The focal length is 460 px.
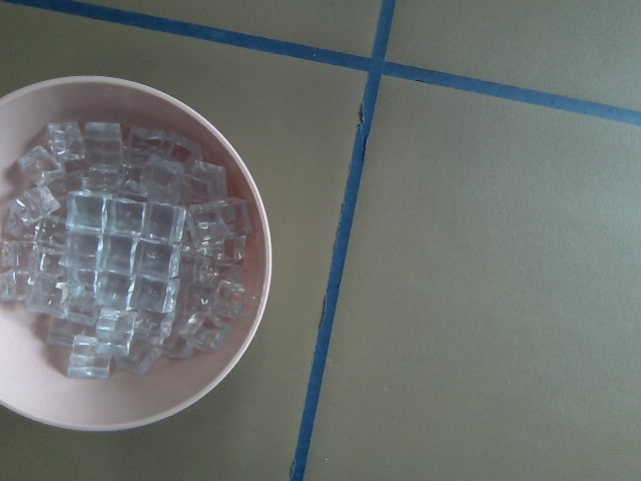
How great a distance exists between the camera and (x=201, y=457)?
1.205 ft

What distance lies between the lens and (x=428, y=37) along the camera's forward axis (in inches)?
13.75

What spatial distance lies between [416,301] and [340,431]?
0.120 meters

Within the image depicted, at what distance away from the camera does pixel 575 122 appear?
0.356 m

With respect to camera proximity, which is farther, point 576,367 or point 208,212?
point 576,367

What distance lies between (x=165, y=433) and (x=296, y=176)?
227mm

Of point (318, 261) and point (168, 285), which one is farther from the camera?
point (318, 261)

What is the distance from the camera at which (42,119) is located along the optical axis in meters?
0.286

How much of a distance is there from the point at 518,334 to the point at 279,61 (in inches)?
11.05

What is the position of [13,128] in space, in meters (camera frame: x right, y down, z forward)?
(-0.186, -0.067, 0.279)

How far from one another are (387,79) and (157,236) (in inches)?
7.98

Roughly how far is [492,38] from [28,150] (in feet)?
1.106

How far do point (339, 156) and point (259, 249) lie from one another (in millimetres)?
111

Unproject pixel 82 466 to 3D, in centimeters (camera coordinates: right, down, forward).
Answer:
(-19.0, 18.1, 36.6)

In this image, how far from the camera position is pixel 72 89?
264 mm

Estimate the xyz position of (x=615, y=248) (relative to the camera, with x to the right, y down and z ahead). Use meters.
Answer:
(0.231, 0.007, 0.363)

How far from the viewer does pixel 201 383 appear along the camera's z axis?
281mm

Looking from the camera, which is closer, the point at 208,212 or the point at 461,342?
the point at 208,212

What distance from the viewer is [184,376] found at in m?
0.301

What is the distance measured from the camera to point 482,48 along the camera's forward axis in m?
0.351

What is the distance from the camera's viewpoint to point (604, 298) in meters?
0.365
